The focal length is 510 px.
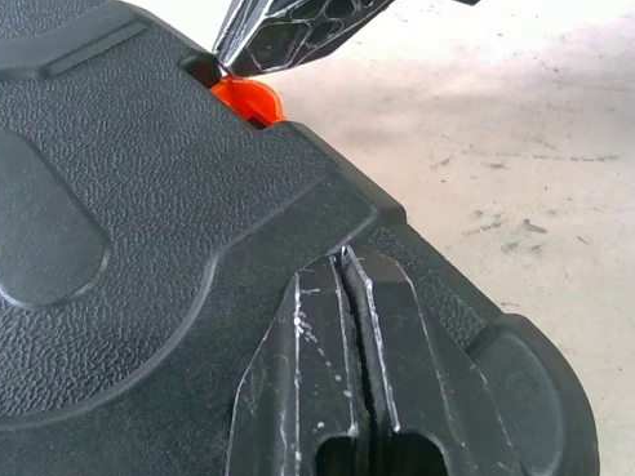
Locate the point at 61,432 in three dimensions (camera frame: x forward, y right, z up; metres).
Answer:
(0.080, -0.042, -0.032)

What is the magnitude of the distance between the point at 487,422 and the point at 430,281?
2.52 inches

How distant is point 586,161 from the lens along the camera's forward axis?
18.2 cm

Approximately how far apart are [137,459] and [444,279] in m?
0.080

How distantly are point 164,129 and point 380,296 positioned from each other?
92mm

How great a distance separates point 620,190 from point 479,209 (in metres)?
0.050

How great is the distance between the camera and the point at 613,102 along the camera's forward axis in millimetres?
199

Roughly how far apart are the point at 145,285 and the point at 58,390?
0.026 meters

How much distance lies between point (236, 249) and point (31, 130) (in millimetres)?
77

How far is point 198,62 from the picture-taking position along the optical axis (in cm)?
14.0

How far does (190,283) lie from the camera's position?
0.343ft

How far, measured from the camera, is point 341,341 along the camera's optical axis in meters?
0.069

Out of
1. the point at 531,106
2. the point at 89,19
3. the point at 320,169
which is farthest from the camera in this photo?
the point at 531,106

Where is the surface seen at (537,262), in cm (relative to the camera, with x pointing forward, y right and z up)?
(15.6, 6.7, -0.7)

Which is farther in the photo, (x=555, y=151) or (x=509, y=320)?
(x=555, y=151)

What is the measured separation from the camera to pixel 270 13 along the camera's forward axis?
0.131m

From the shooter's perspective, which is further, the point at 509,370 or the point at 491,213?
the point at 491,213

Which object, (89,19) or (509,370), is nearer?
(509,370)

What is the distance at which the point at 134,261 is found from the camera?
10.7cm

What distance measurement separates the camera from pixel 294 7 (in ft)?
0.438

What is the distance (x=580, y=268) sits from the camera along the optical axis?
0.156 metres

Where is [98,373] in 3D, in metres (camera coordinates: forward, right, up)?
(0.090, -0.039, -0.024)

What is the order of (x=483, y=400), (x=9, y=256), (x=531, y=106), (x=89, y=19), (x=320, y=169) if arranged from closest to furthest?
(x=483, y=400)
(x=9, y=256)
(x=320, y=169)
(x=89, y=19)
(x=531, y=106)
